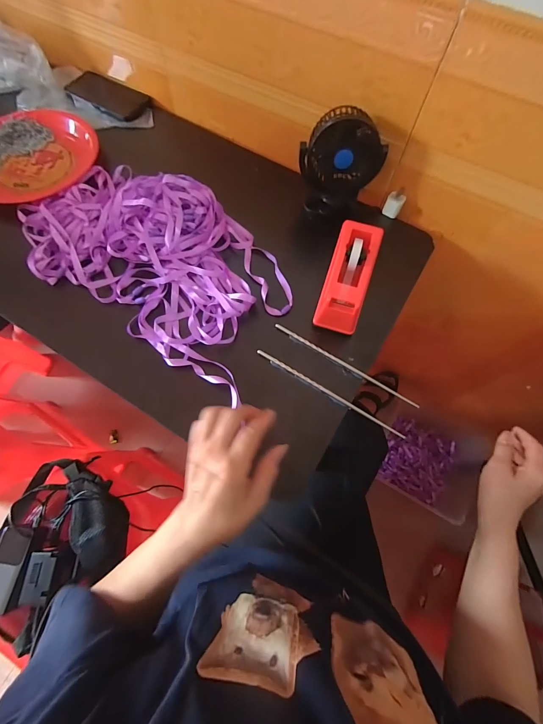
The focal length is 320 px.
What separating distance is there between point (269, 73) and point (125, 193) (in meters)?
0.290

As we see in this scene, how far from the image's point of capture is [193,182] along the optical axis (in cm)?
50.2

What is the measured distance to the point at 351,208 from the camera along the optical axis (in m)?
0.561

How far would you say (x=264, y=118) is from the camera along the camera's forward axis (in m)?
0.560

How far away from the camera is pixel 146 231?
47.5 centimetres

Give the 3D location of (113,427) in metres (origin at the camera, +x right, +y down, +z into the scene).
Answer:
(-0.607, 0.253, 1.215)

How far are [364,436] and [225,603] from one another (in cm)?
33.9

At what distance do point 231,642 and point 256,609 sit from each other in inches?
1.39

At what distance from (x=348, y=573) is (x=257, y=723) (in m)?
0.318

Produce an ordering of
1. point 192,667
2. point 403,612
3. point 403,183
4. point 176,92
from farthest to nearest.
1. point 403,612
2. point 176,92
3. point 403,183
4. point 192,667

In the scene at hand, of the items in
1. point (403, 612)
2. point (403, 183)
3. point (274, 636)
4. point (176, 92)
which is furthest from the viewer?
point (403, 612)

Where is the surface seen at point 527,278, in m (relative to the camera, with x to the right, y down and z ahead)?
(0.445, -0.145, 0.551)

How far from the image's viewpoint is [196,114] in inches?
24.80

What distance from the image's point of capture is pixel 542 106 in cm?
37.4

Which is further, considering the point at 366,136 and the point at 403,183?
the point at 403,183

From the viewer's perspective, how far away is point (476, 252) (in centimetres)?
56.5

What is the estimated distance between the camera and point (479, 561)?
395 mm

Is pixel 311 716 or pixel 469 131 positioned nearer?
pixel 311 716

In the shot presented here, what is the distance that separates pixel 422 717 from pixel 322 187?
62.9cm

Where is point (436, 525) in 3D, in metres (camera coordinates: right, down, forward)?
(0.504, 0.500, 0.970)

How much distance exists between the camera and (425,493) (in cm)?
107.6

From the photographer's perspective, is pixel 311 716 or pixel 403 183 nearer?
pixel 311 716

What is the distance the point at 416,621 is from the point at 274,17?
4.403 ft
